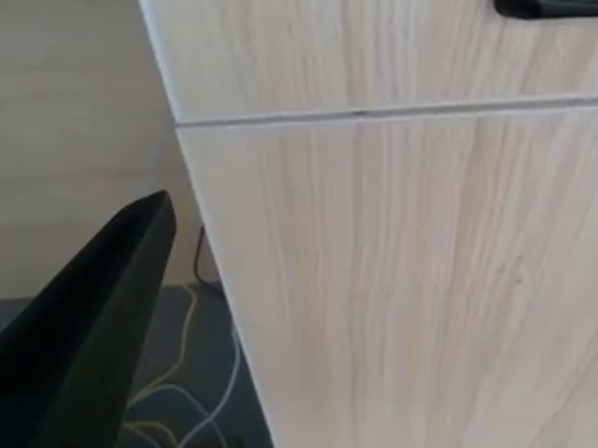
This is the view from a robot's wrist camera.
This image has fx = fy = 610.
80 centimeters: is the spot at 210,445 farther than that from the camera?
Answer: Yes.
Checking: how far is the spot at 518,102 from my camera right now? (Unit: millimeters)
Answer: Around 347 millimeters.
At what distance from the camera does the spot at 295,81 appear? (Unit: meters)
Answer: Around 0.323 meters.
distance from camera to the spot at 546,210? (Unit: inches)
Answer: Around 16.8 inches.
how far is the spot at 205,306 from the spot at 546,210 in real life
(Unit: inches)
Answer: Around 32.9 inches.
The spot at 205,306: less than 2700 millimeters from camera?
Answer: Yes.
